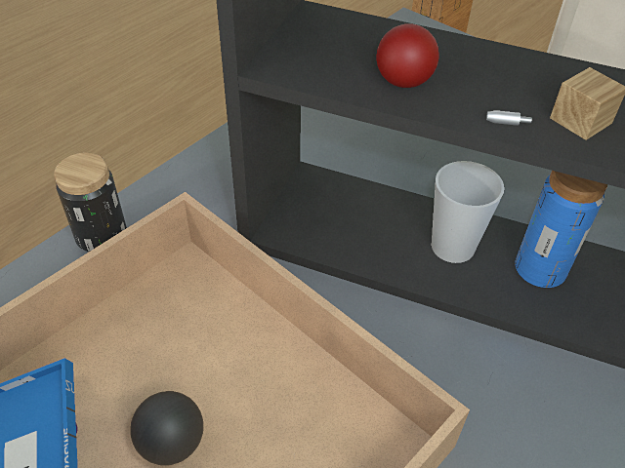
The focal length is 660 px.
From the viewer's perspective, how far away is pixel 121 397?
2.217 feet

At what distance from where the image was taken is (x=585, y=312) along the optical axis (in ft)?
2.44

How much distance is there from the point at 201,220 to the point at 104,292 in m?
0.14

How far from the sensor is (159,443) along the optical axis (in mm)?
586

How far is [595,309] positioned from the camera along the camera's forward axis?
747 mm

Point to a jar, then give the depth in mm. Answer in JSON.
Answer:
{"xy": [89, 199], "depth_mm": 739}

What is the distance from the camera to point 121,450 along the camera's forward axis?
63.7cm

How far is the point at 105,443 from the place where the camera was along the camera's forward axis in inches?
25.29

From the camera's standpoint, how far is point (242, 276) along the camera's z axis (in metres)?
0.77

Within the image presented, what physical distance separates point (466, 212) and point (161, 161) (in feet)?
4.97

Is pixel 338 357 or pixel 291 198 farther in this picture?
pixel 291 198

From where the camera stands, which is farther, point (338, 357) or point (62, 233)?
point (62, 233)

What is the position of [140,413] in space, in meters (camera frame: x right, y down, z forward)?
(-0.156, 0.163, 0.600)

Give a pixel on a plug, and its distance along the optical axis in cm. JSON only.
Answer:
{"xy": [507, 118], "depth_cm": 58.2}

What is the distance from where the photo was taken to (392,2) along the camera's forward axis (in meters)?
2.77

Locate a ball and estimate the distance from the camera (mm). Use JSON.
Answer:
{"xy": [166, 428], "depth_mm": 588}

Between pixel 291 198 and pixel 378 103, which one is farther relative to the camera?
pixel 291 198

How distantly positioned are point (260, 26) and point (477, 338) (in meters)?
0.40

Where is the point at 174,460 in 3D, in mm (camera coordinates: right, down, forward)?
(-124, 204, 598)

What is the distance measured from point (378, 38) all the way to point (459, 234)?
0.761ft
